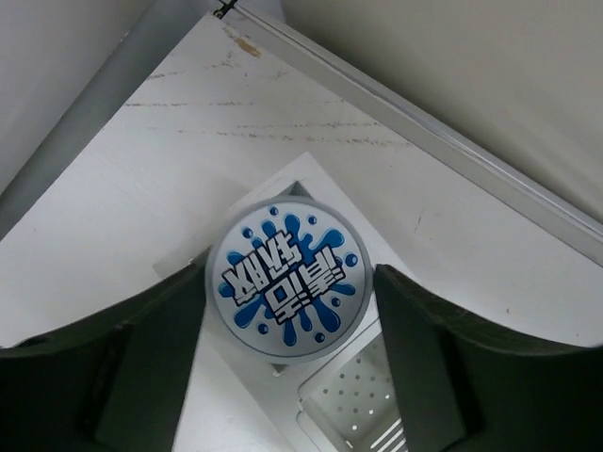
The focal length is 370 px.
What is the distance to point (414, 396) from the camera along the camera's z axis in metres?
0.099

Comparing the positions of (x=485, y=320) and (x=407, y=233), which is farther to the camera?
(x=407, y=233)

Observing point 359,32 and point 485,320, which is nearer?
point 485,320

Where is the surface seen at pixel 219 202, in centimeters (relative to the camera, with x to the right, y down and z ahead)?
(-7.8, -2.6, 33.8)

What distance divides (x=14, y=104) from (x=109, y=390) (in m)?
0.378

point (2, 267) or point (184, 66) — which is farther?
point (184, 66)

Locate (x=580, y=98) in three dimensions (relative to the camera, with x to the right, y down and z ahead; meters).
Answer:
(0.213, -0.102, 0.281)

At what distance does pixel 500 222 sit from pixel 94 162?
15.24 inches

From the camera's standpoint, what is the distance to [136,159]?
34.1cm

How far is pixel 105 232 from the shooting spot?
1.070 ft

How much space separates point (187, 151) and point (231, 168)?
4.4 centimetres

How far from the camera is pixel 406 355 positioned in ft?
0.346

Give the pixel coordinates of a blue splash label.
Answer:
(285, 287)

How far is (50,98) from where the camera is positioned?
0.369 metres

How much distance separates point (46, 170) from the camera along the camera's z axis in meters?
0.378

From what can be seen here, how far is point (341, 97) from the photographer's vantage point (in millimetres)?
373

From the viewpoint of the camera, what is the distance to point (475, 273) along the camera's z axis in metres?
0.340

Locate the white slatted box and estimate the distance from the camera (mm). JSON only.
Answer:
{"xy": [301, 400], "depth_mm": 185}

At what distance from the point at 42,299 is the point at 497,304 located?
1.318 ft
